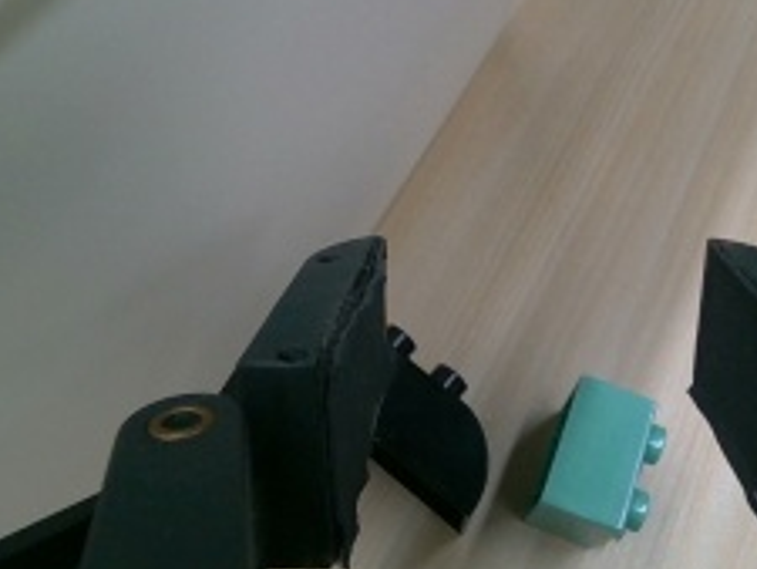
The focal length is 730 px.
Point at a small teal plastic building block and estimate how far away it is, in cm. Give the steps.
Pixel: (610, 439)
Opposite edges: (579, 539), (628, 392)
Size in pixels = √((628 - 579)² + (539 - 392)²) = 155 px
Real size ≈ 3.5 cm
Distance = focal length × real size / size in pixels = 730 × 3.5 / 155 = 16.5 cm
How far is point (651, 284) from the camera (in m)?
0.219
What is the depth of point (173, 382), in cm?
12.3
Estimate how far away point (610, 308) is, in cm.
21.5
